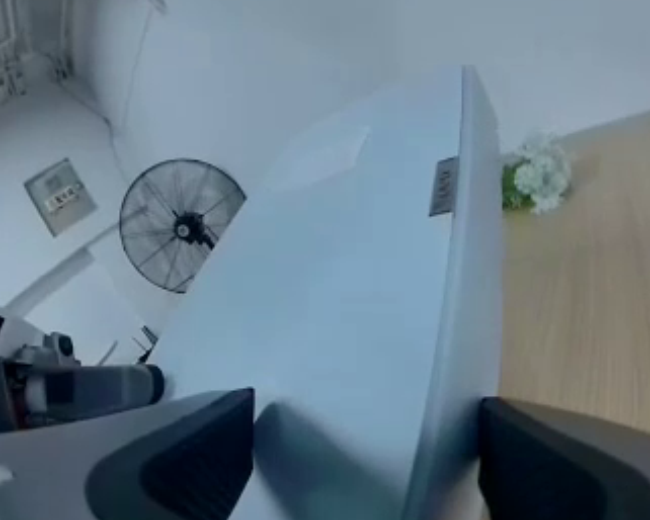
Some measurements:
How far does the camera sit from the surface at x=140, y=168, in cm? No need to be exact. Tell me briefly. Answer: Around 256 centimeters.
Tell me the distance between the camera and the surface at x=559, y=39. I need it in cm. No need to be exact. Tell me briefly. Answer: 47 centimeters from the camera.
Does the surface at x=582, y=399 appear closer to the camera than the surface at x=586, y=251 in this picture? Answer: Yes
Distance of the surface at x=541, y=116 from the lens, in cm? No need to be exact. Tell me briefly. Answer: That's 59 centimeters.
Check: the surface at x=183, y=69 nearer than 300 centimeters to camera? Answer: Yes
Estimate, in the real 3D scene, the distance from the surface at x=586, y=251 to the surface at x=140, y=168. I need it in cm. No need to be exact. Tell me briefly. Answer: ~313 centimeters
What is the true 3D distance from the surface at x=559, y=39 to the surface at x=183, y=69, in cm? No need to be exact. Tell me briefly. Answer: About 162 centimeters apart.
